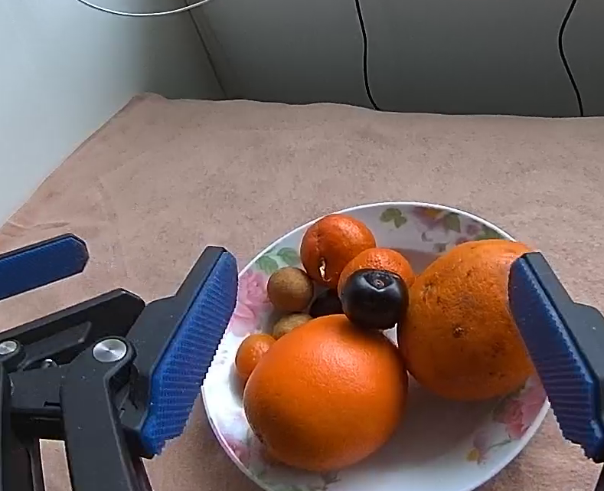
Input: Tell me which of the point at column 149, row 50 and the floral plate near column 428, row 487 sits nearer to the lens.
Output: The floral plate near column 428, row 487
Input: The dark plum near column 374, row 299 is how far from the camera, in cm?
Output: 18.8 cm
Input: what depth is the point at column 539, row 194 at
Measure in cm.
Output: 27.8 cm
Input: what is distance between the floral plate near column 428, row 487 and the point at column 149, row 50
Measure in cm.
Output: 57.8 cm
